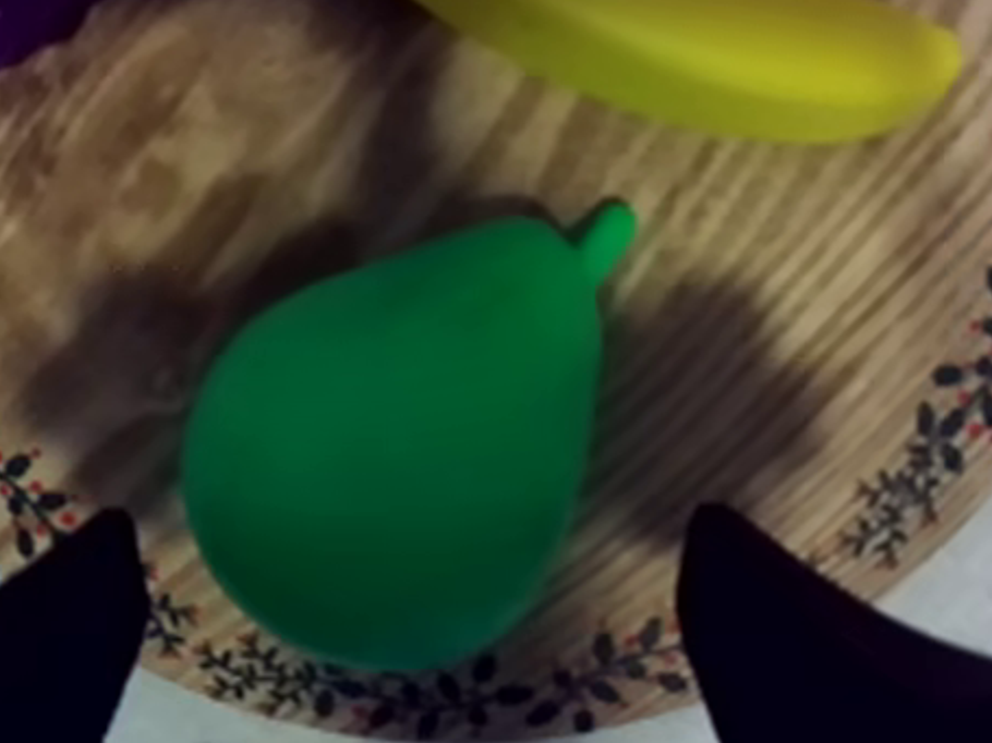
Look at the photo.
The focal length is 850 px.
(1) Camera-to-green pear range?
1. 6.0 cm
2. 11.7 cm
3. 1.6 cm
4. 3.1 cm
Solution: 2.
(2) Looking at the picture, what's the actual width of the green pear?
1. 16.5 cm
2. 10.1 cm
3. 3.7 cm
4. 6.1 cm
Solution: 4.
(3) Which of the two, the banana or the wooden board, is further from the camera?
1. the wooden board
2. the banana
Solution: 1.
